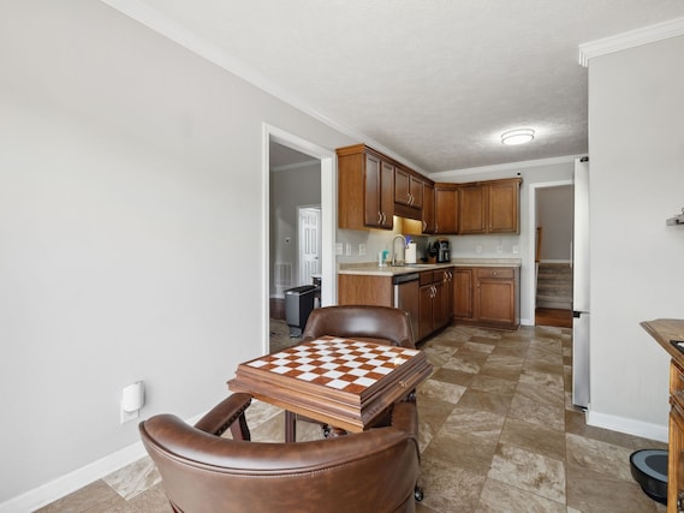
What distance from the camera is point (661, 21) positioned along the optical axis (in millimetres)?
1932

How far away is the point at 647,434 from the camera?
78.9 inches

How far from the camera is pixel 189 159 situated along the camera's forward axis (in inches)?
87.7

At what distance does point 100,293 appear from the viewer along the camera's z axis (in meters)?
1.83

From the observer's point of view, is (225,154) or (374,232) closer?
(225,154)

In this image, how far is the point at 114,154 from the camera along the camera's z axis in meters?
1.87

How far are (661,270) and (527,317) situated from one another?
3.37m

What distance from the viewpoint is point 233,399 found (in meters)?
1.07

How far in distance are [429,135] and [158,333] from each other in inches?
136

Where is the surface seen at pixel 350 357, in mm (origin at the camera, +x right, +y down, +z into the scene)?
(36, 390, 1308)

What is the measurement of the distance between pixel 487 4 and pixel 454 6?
176 millimetres

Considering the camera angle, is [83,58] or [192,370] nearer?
[83,58]

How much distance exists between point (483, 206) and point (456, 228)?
54 centimetres

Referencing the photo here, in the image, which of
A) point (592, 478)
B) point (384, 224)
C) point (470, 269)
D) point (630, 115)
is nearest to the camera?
point (592, 478)

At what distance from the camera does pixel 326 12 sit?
1963 mm

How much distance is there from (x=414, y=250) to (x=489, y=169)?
1867 millimetres

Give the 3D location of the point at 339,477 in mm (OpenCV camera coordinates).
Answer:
(-2, 341, 521)

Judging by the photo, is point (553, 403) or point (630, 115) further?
point (553, 403)

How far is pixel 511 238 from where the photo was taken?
5277 mm

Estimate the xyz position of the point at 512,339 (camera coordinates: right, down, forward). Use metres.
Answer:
(2.22, 1.07, 4.27)

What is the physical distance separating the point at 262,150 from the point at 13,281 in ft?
5.66

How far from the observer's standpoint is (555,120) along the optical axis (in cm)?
344

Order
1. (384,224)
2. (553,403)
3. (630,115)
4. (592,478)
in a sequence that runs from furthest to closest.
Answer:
(384,224)
(553,403)
(630,115)
(592,478)
